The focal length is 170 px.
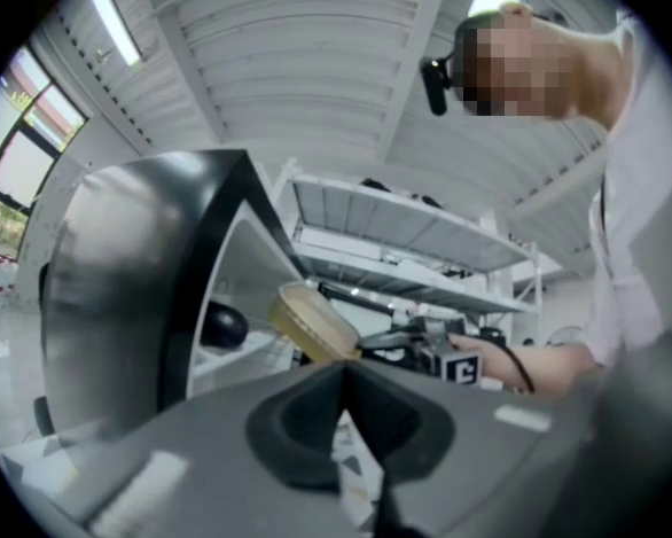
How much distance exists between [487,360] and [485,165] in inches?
85.50

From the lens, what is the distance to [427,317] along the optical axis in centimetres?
24.5

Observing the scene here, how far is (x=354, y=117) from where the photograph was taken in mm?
1350

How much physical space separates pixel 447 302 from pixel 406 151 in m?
1.533

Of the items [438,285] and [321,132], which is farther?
[321,132]

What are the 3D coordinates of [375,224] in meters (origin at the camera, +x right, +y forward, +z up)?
(0.287, 1.223, 0.328)

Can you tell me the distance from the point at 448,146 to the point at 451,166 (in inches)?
10.52

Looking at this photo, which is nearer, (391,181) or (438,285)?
(438,285)

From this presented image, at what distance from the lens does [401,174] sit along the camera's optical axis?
1.594 metres

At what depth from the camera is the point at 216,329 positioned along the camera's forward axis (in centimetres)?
12.8

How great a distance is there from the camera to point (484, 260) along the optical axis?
1.217 m

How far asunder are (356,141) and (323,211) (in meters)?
1.051

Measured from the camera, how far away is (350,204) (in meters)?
1.071

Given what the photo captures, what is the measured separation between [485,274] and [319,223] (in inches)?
67.21

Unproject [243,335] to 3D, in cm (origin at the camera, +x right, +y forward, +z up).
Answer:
(-8.6, 14.4, -6.1)

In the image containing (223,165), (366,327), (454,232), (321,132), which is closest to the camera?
(223,165)

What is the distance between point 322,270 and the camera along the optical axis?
1.127 metres

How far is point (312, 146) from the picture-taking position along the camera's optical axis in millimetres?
1643

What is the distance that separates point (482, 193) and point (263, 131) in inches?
105.51

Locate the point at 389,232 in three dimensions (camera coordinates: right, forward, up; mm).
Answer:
(410, 1289, 286)

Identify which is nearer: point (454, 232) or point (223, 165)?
point (223, 165)

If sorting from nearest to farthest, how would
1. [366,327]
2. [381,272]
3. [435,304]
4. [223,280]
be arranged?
[223,280]
[366,327]
[381,272]
[435,304]

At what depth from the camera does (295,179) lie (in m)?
0.912
